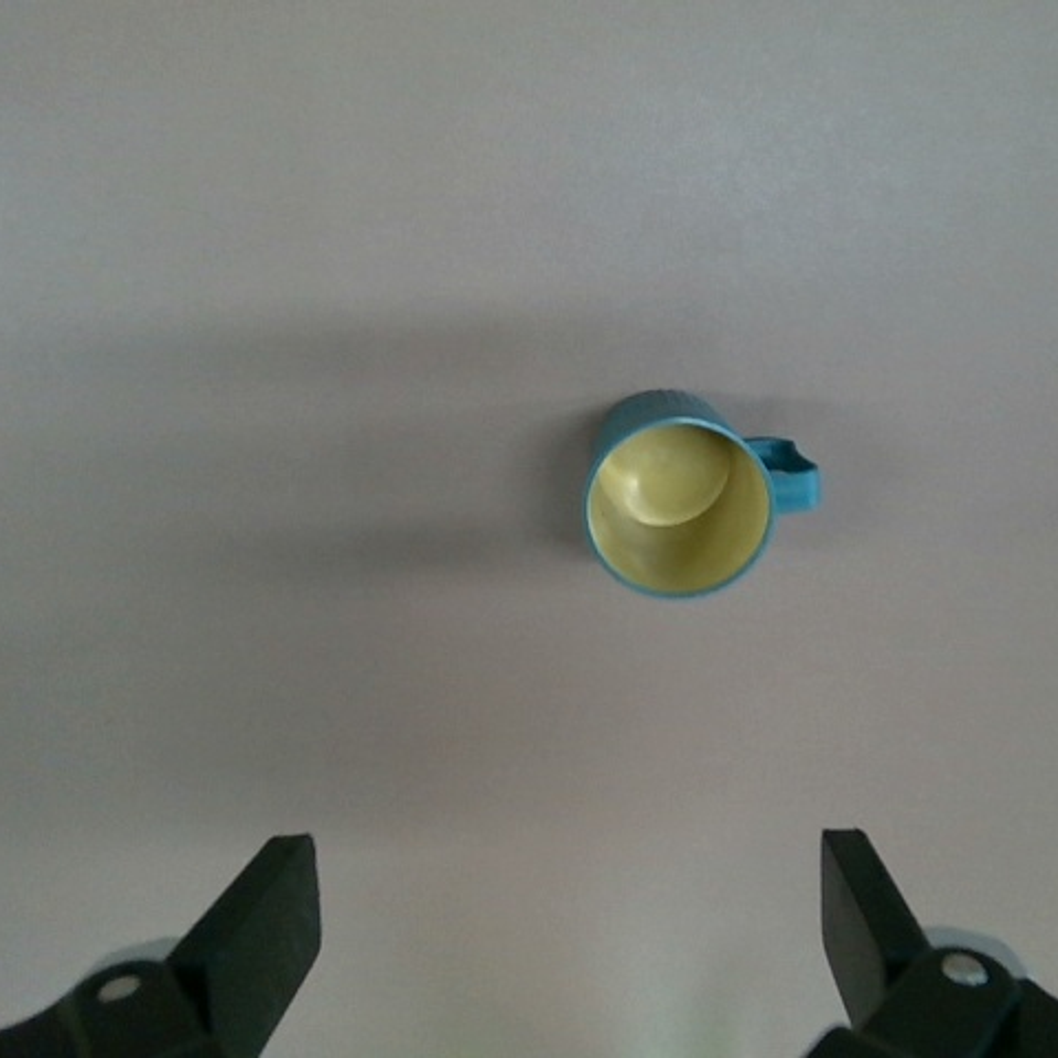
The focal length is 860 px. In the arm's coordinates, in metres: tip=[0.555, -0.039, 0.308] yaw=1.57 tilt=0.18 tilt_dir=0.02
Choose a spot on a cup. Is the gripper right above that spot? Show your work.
Cup: pixel (688, 497)
Going straight down, the gripper lands at: (594, 515)
Error right in the image ≈ 0.048 m
Error up in the image ≈ -0.011 m, after correcting for the viewing angle (in raw pixels, the point is above the landing spot)
Image right, in the arm's axes = (cos(yaw), sin(yaw)) = (cos(1.57), sin(1.57)) = (0.001, 1.000)
Image up, in the arm's axes = (-sin(yaw), cos(yaw)) = (-1.000, 0.001)
Move = error right × image right + error up × image up = 0.048 × (0.001, 1.000) + (-0.011) × (-1.000, 0.001) = (0.011, 0.048) m
Target = tip + move = (0.555, -0.039) + (0.011, 0.048) = (0.566, 0.009) m
Length of the move = √(0.011² + 0.048²) = 0.049 m
Lined up (within 0.02 m)? 0.049 ≥ 0.02, so no
